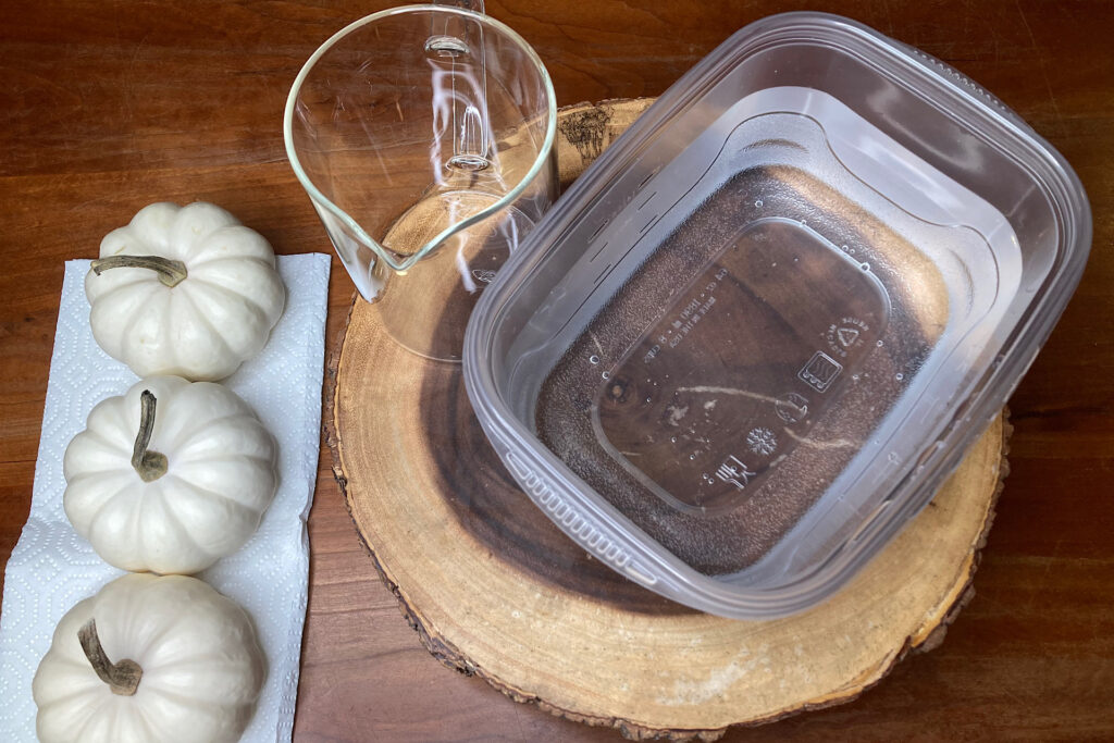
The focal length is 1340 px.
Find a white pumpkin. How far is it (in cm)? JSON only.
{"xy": [170, 474], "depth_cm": 49.9}
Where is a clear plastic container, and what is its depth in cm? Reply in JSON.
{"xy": [777, 312], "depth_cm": 53.5}
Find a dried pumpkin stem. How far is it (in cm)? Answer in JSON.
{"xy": [145, 262], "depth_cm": 50.6}
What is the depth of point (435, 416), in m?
0.497
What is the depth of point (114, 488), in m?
0.499
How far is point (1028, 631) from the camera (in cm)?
51.5
